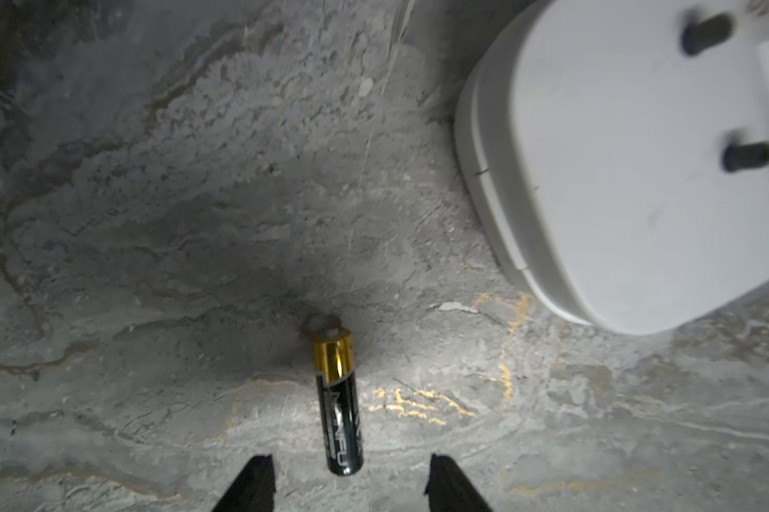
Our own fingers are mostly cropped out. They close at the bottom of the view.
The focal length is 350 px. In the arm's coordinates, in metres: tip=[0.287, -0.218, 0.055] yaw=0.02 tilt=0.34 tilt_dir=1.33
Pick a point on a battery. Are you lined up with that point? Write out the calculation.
Battery: pixel (331, 338)
Going straight down, the gripper lands at: (346, 421)
Error right in the picture ≈ -0.004 m
Error up in the picture ≈ 0.028 m
Picture right, in the arm's axes = (cos(yaw), sin(yaw)) = (cos(0.02), sin(0.02)) = (1.000, 0.020)
Picture up, in the arm's axes = (-sin(yaw), cos(yaw)) = (-0.020, 1.000)
Move = error right × picture right + error up × picture up = -0.004 × (1.000, 0.020) + 0.028 × (-0.020, 1.000) = (-0.005, 0.028) m
Target = tip + move = (0.287, -0.218) + (-0.005, 0.028) = (0.282, -0.190) m
Distance to move = √((-0.005)² + 0.028²) = 0.028 m
Lined up (within 0.02 m)? 0.028 ≥ 0.02, so no
